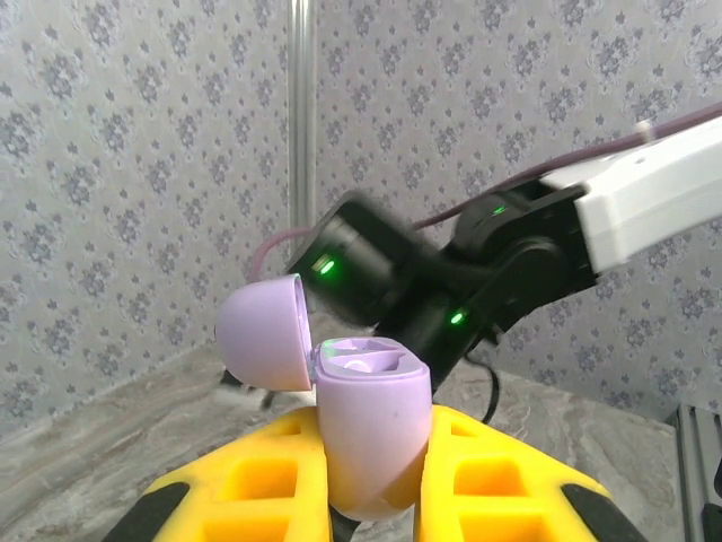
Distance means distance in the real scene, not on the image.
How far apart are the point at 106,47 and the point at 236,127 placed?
23.6cm

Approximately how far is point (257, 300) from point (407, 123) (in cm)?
76.5

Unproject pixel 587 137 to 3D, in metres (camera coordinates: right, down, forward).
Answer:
(0.326, -0.199, 0.650)

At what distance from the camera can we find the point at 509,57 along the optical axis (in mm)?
677

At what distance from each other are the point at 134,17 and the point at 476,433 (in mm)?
715

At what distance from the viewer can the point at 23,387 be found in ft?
1.845

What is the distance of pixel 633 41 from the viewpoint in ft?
1.946

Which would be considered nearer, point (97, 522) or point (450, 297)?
point (450, 297)

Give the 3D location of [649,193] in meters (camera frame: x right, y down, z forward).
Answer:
(0.156, -0.043, 0.242)

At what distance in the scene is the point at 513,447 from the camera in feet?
0.237

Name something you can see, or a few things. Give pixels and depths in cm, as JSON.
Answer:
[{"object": "open lilac charging case", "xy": [372, 435], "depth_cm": 7.1}]

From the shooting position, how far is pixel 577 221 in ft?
0.792

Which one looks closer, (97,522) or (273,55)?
(97,522)

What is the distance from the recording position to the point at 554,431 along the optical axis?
1.971 feet

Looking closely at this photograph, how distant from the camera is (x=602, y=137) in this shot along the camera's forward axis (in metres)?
0.640

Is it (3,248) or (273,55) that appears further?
(273,55)

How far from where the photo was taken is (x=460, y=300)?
258 mm

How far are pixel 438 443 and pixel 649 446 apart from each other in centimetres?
65.4
